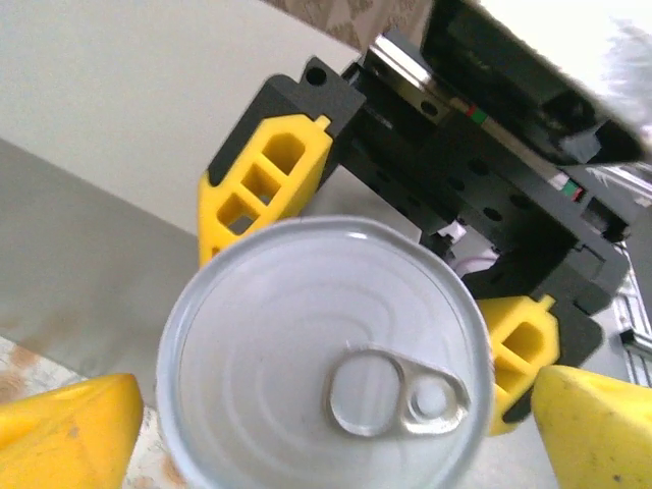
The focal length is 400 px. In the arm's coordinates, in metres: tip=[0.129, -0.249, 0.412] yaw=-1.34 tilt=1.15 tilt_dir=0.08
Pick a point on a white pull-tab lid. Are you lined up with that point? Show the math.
White pull-tab lid: pixel (326, 357)
Spot straight below the gripper: (337, 390)
Offset right in the picture ≈ -0.004 m
Offset up in the picture ≈ 0.005 m
Picture right, in the arm's axes = (cos(yaw), sin(yaw)) = (cos(-1.34), sin(-1.34)) = (0.229, -0.973)
Picture up, in the arm's axes = (-sin(yaw), cos(yaw)) = (0.973, 0.229)
Move = offset right · picture right + offset up · picture up = -0.004 · (0.229, -0.973) + 0.005 · (0.973, 0.229) = (0.004, 0.005) m
Target = tip + move = (0.129, -0.249) + (0.004, 0.005) = (0.133, -0.244) m
Length of the move = √(0.004² + 0.005²) = 0.006 m
Lined up (within 0.02 m)? 0.006 < 0.02, so yes
